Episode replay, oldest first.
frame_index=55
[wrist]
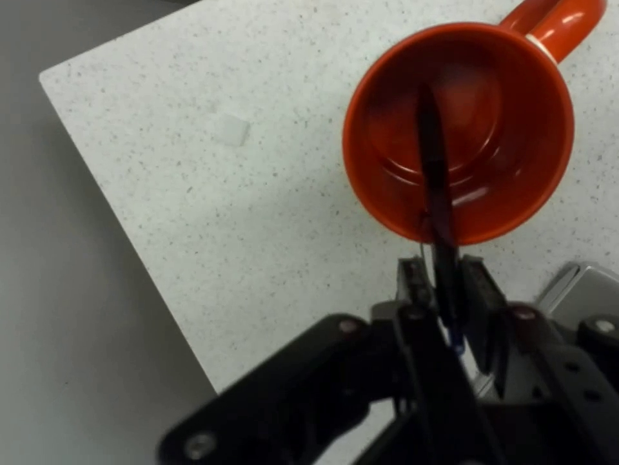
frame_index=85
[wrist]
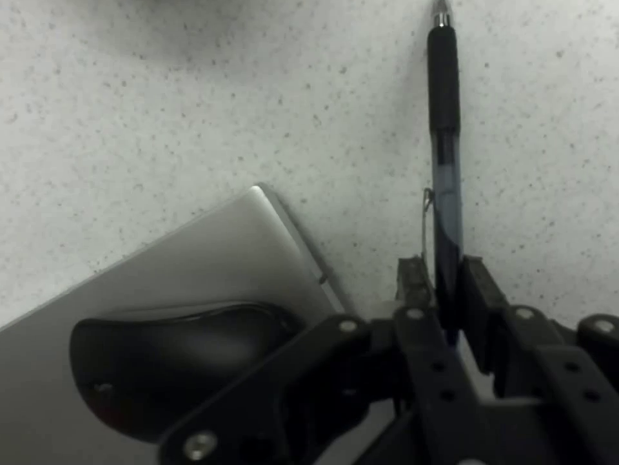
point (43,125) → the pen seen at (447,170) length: 19cm.
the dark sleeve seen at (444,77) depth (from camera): 17cm.
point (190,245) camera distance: 21cm.
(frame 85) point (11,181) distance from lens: 24cm.
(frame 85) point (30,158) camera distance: 24cm.
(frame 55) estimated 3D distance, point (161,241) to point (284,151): 10cm.
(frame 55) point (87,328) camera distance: 35cm.
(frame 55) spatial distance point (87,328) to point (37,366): 4cm.
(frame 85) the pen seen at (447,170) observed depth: 17cm.
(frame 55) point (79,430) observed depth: 33cm.
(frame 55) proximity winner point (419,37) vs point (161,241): Point (419,37).
